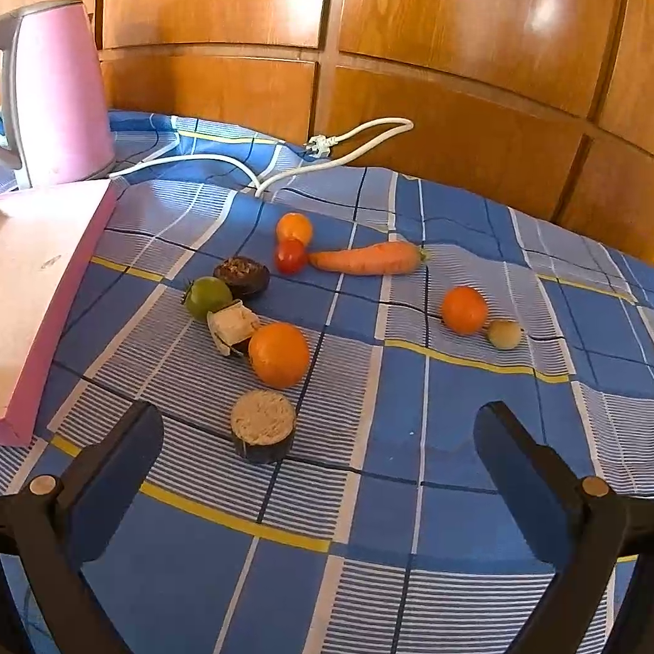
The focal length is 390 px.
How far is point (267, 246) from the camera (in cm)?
35.2
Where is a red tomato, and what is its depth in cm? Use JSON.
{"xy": [289, 257], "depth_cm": 31.7}
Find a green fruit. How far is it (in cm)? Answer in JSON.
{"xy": [208, 294], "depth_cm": 25.5}
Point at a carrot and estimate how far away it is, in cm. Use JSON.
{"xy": [386, 257], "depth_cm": 33.0}
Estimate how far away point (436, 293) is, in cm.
33.2
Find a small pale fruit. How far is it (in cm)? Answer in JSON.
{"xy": [505, 334], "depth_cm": 27.8}
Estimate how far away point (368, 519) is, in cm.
17.1
